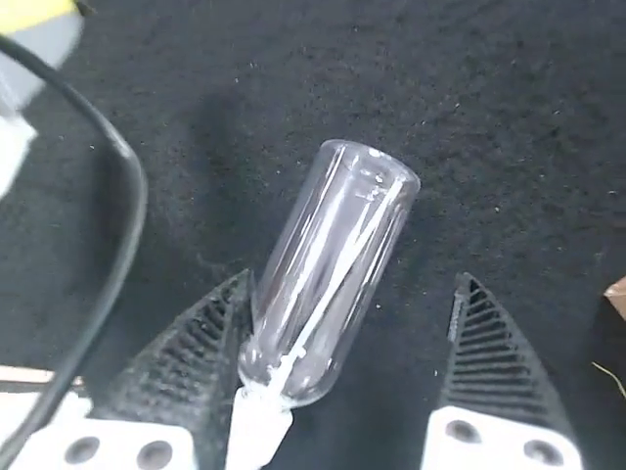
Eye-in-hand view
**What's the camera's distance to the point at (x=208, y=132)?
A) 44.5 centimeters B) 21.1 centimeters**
B)

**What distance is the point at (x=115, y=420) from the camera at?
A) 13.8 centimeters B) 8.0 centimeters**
B)

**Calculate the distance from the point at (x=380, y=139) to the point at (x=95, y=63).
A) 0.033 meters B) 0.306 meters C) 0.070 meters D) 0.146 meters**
D)

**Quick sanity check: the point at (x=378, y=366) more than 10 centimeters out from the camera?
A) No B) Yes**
B)

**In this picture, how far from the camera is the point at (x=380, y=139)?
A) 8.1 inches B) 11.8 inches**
A)

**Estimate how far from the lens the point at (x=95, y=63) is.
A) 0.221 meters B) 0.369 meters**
A)

